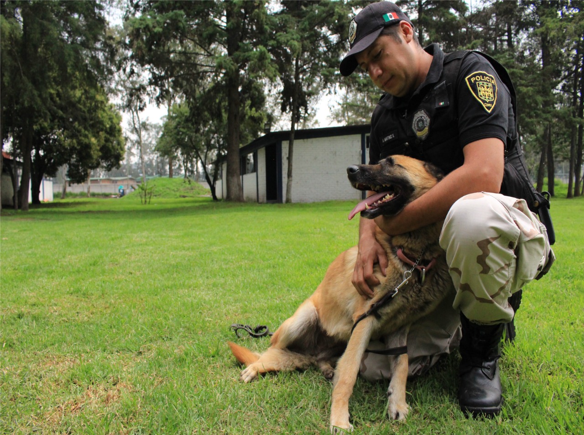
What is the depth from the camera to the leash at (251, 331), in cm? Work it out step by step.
Opposite edges: (231, 330), (272, 332)
True size parallel to the image plane ≈ 30.9 cm
Size in pixels = √((272 - 231)² + (332 - 330)²) = 41 px
Focal length ≈ 400 px
Depth = focal length × true size / size in pixels = 400 × 30.9 / 41 = 301.5 cm
